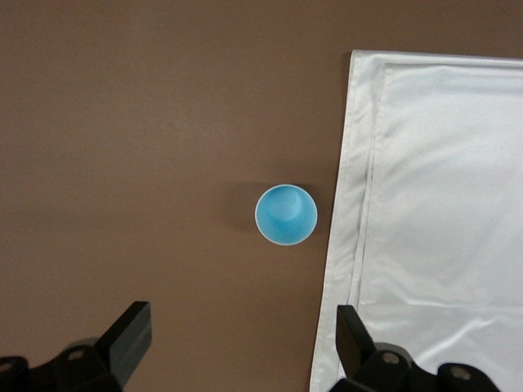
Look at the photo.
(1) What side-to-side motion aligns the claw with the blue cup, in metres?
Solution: 0.043 m right
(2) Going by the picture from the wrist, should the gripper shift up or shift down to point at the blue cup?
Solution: up
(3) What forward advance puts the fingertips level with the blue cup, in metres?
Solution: 0.310 m
